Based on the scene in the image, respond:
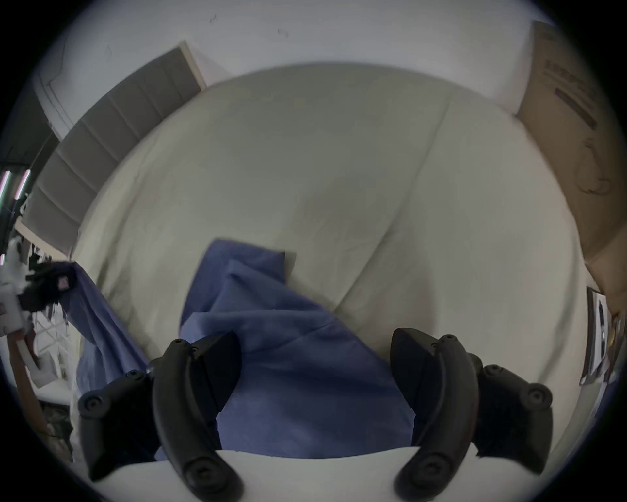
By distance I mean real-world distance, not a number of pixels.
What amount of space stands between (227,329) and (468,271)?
0.167 m

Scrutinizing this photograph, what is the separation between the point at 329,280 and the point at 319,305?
20mm

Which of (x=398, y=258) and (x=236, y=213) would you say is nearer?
(x=398, y=258)

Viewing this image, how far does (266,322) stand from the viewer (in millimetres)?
82

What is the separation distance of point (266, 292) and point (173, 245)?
148mm

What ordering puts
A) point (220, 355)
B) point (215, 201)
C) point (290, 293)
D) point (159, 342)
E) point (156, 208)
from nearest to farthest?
point (220, 355)
point (290, 293)
point (159, 342)
point (215, 201)
point (156, 208)

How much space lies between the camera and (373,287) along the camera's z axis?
12.0 cm

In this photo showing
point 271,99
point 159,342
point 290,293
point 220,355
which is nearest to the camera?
point 220,355

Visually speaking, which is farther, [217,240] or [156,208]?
[156,208]

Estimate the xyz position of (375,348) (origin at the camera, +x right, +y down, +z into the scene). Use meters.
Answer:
(0.039, 0.061, 0.103)

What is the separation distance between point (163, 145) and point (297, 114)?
365mm

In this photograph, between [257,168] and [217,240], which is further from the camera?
[257,168]

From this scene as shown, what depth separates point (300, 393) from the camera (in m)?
0.070

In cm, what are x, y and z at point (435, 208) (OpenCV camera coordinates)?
(10.7, -3.7, 13.7)

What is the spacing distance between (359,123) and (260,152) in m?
0.134

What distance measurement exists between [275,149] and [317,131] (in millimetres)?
59

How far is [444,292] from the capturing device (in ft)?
0.358

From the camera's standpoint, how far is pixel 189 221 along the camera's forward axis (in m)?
0.174

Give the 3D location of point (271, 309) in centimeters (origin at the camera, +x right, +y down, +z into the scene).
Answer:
(-2.1, 3.0, 9.1)

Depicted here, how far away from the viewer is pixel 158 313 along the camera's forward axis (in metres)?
0.134

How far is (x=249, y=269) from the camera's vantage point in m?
0.099

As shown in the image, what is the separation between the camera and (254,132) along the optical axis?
0.230 m

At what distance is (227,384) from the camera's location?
0.197 ft
